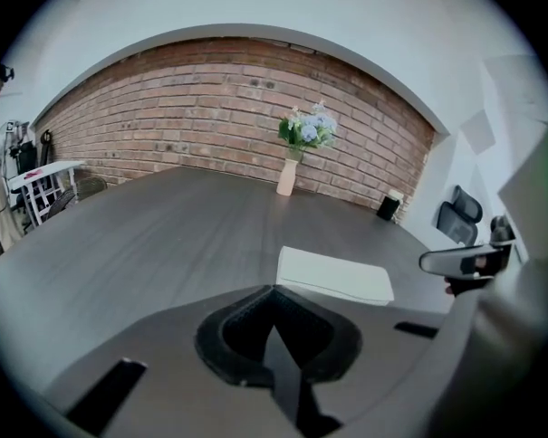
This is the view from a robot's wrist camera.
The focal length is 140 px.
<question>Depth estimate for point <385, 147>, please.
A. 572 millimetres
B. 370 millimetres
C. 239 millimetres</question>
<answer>A.</answer>
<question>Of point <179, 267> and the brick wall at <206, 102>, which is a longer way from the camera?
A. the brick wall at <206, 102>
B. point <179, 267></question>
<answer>A.</answer>
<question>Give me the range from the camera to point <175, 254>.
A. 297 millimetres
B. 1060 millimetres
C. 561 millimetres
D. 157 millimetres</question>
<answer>D.</answer>
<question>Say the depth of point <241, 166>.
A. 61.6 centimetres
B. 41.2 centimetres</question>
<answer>A.</answer>
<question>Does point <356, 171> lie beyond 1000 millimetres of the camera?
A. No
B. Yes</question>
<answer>A.</answer>
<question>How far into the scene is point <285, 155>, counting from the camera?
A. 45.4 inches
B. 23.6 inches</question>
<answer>B.</answer>
